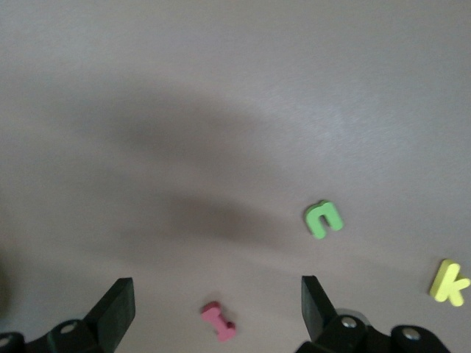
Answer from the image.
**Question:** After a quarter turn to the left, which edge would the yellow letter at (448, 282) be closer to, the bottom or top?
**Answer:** Top

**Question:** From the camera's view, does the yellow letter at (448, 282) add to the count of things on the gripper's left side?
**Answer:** No

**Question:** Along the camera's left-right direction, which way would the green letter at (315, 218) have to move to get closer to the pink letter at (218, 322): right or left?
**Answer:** Left

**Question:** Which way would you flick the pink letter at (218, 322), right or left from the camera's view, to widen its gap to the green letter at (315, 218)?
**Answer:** Left

